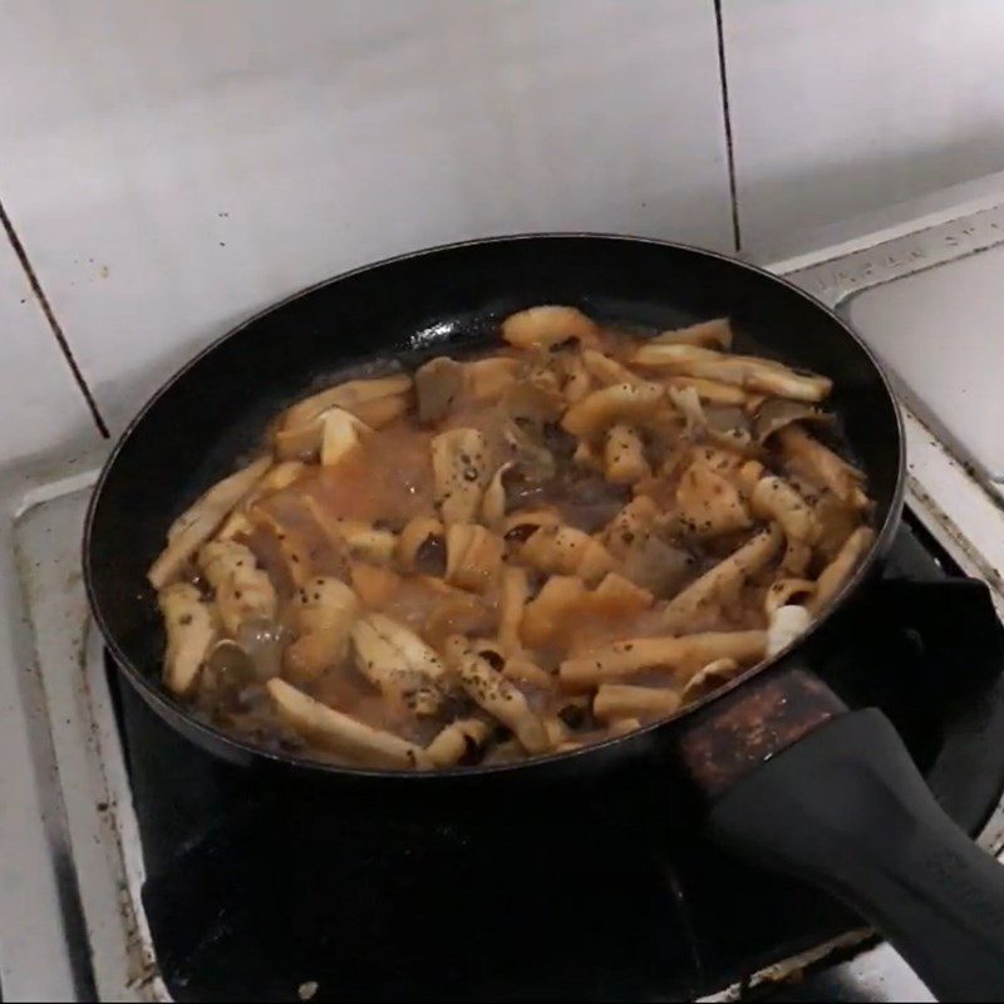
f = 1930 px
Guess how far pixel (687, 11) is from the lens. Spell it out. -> Seventy-two centimetres
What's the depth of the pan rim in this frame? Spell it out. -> Fifty-four centimetres
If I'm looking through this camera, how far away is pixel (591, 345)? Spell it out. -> Seventy-three centimetres
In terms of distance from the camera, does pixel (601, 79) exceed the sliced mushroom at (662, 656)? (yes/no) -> Yes
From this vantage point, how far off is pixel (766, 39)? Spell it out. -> Seventy-four centimetres
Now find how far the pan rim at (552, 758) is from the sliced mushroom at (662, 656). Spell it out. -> Seven centimetres
